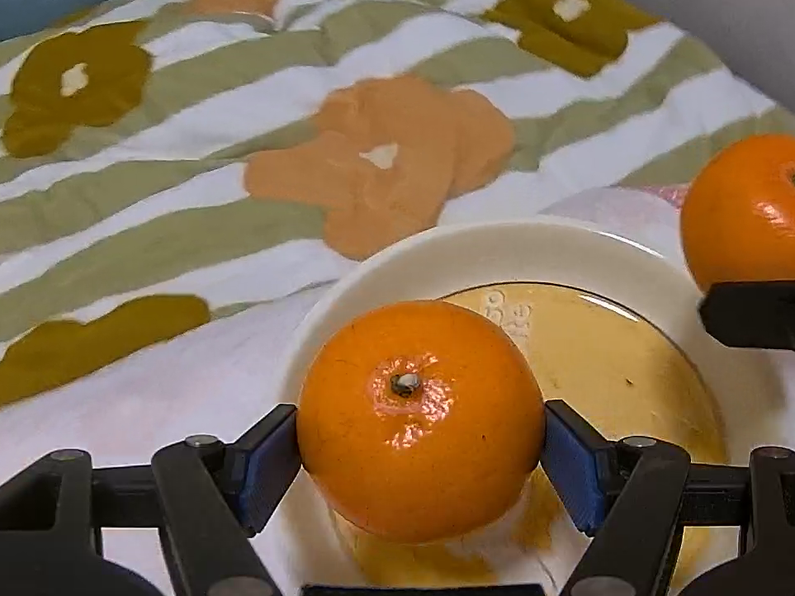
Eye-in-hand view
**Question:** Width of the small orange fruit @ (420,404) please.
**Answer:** about 5.7 cm

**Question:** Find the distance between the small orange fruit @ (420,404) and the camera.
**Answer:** about 12.8 cm

